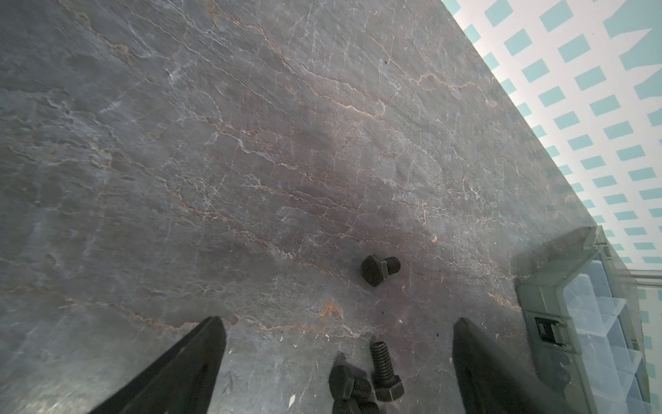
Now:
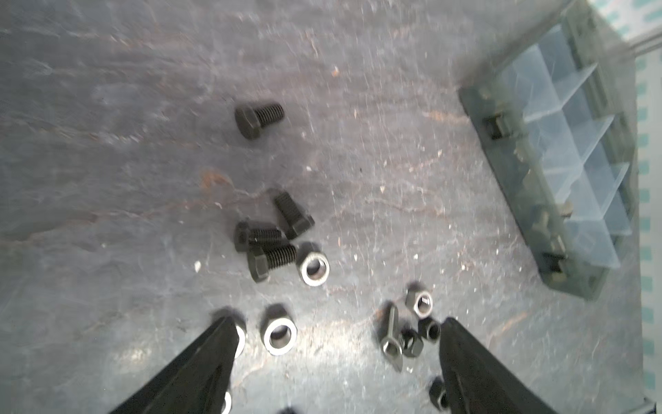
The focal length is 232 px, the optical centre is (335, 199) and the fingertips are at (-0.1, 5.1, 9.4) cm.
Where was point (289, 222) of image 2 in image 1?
[379, 377]
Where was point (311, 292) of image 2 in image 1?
out of view
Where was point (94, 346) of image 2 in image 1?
out of view
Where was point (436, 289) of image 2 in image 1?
out of view
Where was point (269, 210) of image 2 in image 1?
[362, 355]
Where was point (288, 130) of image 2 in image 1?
[394, 280]
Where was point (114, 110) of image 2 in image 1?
[286, 228]
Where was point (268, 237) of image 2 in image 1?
[360, 390]
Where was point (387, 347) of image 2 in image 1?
out of view
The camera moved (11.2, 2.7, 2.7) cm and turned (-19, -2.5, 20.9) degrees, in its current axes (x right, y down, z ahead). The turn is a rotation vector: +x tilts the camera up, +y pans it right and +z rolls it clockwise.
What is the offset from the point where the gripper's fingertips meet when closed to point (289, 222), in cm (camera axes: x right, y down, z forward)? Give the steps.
In image 1: (379, 377)
Lens distortion: small
Without the rotation = (379, 377) rotated by (19, 2.5, -20.9) degrees = (421, 256)
Shift in x = 421 - 289 = 132 px
Pixels from centre = 421 - 335 = 86 px
Depth = (focal length * move right - pixels from centre * move ahead) / shift = (232 * 11.2 - 86 * 2.7) / 132 = (2598.4 - 232.2) / 132 = 2366.2 / 132 = 17.9 cm
Right of the camera = (x - centre x) * depth / focal length = (289 - 335) * 17.9 / 232 = -3.5 cm
Down from the camera = (y - centre y) * depth / focal length = (222 - 199) * 17.9 / 232 = 1.8 cm
From the fingertips = (right, down, depth) - fingertips = (-3.5, 1.8, 17.9) - (-0.1, 5.1, 9.4) = (-3.4, -3.3, 8.5) cm
Between the fingers? no
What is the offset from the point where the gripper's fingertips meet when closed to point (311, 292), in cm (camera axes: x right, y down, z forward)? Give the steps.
In image 1: out of view, so can't triangulate
Depth: about 19.4 cm
Right of the camera: about -2.0 cm
Down from the camera: about 7.3 cm
From the fingertips = (right, down, depth) - fingertips = (-2.0, 7.3, 19.4) - (-0.1, 5.1, 9.4) = (-1.9, 2.2, 10.0) cm
Between the fingers? no
